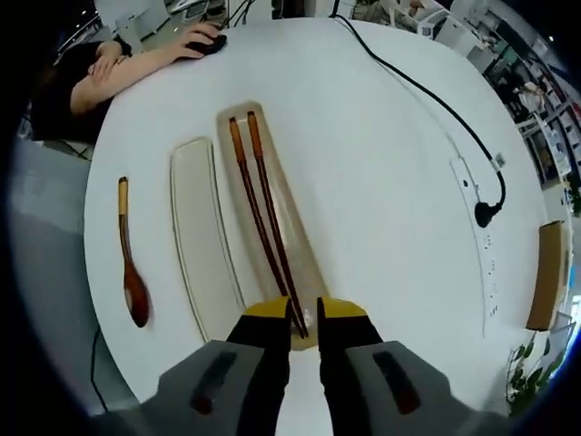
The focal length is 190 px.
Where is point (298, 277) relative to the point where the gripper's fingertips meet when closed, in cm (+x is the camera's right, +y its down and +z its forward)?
(-1.3, 0.2, 3.4)

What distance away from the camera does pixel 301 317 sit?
0.155 m

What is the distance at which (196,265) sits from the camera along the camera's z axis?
0.160m

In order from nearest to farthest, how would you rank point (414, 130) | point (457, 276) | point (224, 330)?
point (224, 330), point (457, 276), point (414, 130)

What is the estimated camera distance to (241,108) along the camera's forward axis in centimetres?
20.2

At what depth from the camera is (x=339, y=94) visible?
21.4 cm

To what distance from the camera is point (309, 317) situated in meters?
0.155

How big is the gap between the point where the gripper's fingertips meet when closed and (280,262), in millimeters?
48

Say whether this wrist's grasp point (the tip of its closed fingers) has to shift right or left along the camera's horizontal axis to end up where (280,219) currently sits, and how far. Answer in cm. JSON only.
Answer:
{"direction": "left", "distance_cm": 2.9}

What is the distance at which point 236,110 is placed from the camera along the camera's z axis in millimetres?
201

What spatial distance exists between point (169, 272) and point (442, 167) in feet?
1.141

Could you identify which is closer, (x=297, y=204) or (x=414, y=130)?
(x=297, y=204)

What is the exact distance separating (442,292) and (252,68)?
1.291 feet

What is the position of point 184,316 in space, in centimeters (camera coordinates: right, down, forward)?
(-11.7, 10.6, 14.7)

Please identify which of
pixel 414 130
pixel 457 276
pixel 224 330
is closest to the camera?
pixel 224 330

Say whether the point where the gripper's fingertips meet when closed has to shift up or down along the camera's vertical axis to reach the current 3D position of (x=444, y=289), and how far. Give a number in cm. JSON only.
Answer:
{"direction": "down", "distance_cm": 3.5}

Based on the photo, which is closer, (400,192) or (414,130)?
(400,192)

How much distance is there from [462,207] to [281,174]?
236mm

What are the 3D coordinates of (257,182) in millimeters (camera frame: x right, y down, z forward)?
(-41, -28, 179)

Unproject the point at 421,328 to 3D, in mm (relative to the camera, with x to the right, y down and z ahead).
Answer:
(136, 131, 154)

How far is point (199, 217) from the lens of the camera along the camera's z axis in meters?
0.170

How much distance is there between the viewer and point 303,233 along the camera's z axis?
171 mm

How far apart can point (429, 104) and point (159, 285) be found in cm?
45.1

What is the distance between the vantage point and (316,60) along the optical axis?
233 mm

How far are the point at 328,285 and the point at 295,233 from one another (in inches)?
2.19

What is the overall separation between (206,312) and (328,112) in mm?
254

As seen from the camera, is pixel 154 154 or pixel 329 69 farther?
pixel 329 69
